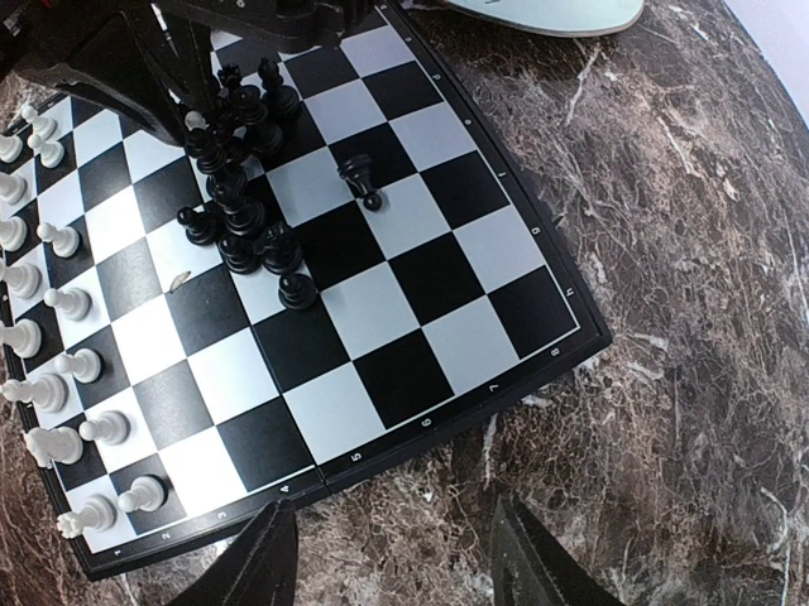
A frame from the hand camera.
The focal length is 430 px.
<question>Shift needed to aim at the small white pawn at pixel (96, 516), excluding any forward motion?</question>
<answer>It needs 13.2 centimetres left and 6.2 centimetres down.</answer>
<question>Shift needed to aim at the board at pixel (456, 306), excluding any forward motion?</question>
<answer>It needs 2.6 centimetres right and 0.9 centimetres up.</answer>
<question>Along the line the hand is pointing, how far ahead of the fingertips does the small white pawn at pixel (96, 516) lie?</question>
<answer>Roughly 2.8 centimetres ahead of the tips.</answer>
